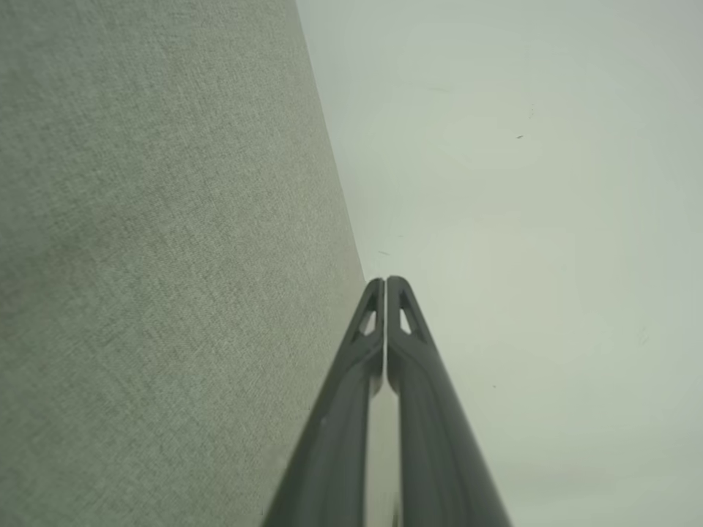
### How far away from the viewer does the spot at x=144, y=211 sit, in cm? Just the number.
16.9

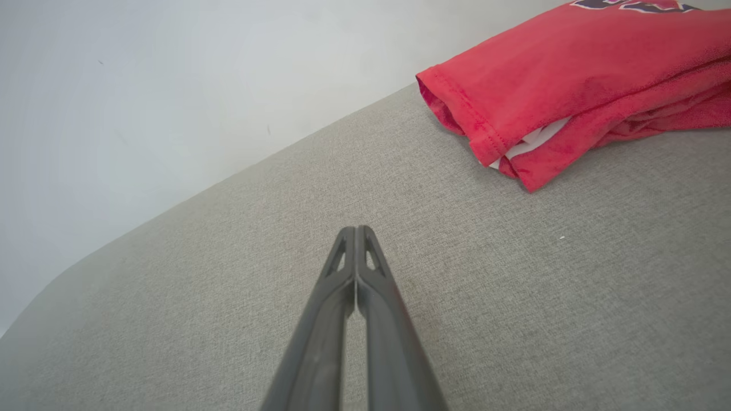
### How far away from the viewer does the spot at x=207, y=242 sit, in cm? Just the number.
30.1

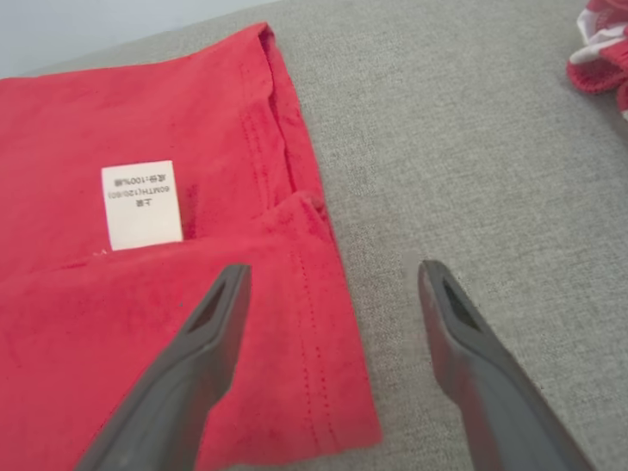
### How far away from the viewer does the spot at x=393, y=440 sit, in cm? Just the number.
12.1

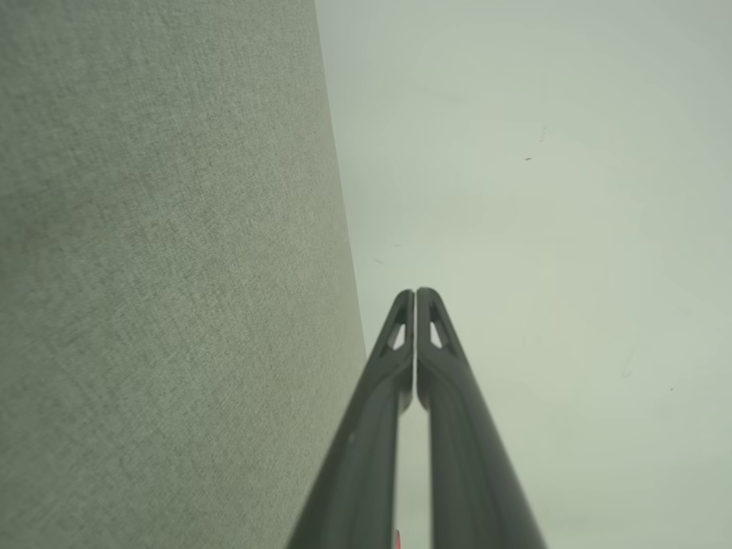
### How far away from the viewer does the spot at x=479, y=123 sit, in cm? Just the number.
46.4

